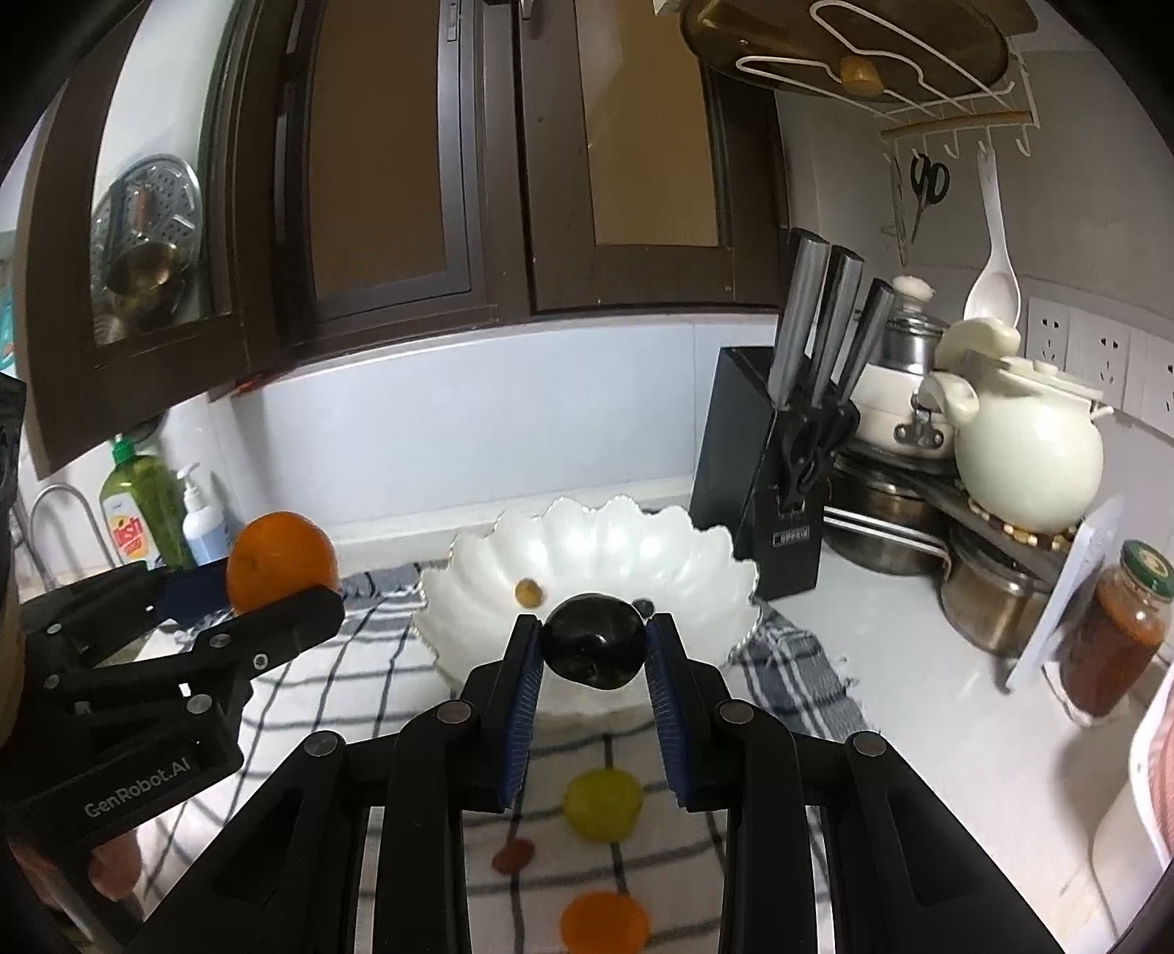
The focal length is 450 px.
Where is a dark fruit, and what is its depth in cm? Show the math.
Location: (593, 641)
Opposite edges: (582, 684), (604, 595)
Apparent span = √((604 − 582)² + (684 − 595)²) = 92 px
Actual span ≈ 2.5 cm
Depth = focal length × actual span ÷ apparent span = 450 × 2.5 ÷ 92 = 12.2 cm
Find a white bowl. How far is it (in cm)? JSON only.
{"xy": [621, 551], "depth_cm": 46.6}
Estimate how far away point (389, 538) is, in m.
0.50
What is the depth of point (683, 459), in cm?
55.0
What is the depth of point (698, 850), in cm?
20.8
